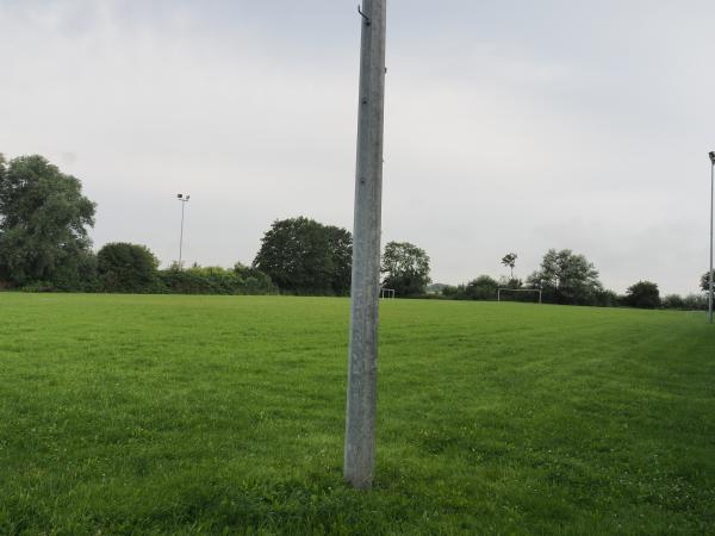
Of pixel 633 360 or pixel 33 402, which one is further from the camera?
pixel 633 360

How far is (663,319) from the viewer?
38469 mm

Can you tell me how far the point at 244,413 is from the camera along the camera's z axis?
6848 mm

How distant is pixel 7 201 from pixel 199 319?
58.2 m

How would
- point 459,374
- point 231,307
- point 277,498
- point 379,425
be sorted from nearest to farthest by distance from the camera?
point 277,498
point 379,425
point 459,374
point 231,307

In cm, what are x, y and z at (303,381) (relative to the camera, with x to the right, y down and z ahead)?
(-102, 213, 926)

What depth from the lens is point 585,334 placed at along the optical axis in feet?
70.3

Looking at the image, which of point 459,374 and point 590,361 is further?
point 590,361

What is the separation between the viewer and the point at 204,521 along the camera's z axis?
3.64 m

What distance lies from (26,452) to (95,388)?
301cm

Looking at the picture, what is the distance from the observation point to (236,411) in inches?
273

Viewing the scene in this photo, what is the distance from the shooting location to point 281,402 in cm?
764

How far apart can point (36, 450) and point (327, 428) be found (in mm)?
3194

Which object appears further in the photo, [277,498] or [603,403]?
[603,403]

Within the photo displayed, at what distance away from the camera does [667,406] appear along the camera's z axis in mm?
8461

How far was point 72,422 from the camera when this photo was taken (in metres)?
6.05

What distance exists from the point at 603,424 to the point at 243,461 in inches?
207

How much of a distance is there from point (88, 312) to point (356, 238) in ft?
74.9

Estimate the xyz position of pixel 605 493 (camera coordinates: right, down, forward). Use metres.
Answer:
(2.36, 2.15, 4.70)

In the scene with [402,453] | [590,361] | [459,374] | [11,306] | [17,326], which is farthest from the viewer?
[11,306]

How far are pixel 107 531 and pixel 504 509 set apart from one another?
3.05 m

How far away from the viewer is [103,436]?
220 inches

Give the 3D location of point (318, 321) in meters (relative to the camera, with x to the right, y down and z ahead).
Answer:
(-1.78, 2.43, 22.67)
